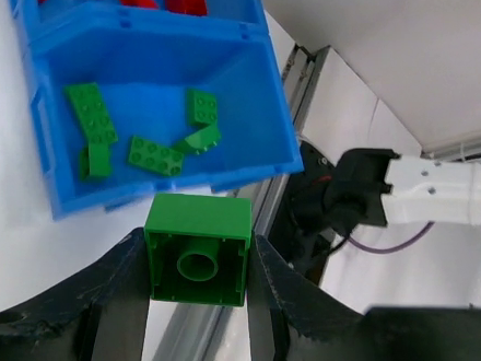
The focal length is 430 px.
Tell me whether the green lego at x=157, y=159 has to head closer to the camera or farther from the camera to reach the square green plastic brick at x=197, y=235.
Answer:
Closer
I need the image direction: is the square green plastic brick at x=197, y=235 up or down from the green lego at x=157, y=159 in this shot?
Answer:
Down
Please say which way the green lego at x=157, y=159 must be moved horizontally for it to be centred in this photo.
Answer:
Right
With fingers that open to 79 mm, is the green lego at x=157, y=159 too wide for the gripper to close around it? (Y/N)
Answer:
N
